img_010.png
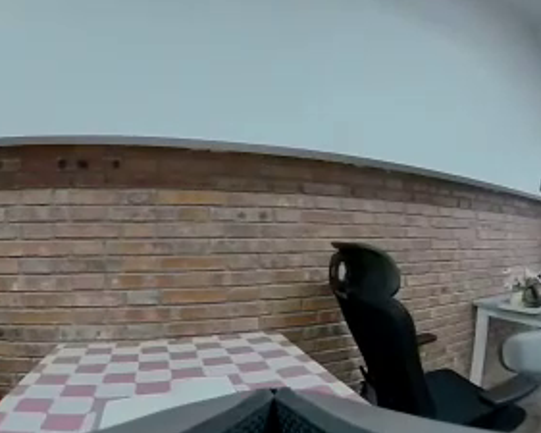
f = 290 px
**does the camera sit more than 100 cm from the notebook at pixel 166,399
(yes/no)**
No.

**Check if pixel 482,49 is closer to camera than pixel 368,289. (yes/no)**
No.

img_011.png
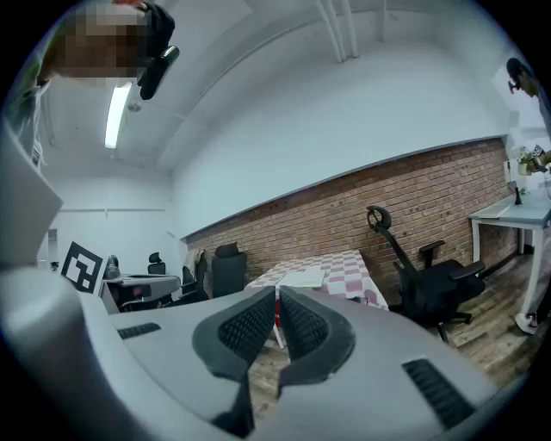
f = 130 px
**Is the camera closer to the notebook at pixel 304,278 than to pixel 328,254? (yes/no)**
Yes.

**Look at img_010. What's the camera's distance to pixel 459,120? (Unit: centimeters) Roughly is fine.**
136 cm from the camera.

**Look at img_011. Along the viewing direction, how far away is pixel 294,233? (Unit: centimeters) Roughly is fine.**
135 cm.

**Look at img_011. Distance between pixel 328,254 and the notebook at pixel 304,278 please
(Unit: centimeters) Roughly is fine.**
It comes to 53 cm.

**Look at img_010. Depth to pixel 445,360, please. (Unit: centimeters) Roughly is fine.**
Its depth is about 137 cm.

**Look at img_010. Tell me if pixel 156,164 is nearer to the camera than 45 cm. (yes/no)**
No.

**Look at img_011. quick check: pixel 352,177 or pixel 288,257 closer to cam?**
Pixel 352,177 is in front.

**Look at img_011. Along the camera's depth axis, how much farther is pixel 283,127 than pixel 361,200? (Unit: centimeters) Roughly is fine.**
That's about 18 cm.

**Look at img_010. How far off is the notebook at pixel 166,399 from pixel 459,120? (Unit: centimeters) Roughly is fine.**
Approximately 173 cm.

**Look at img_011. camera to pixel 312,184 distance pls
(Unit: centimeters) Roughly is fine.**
I'd estimate 114 cm.

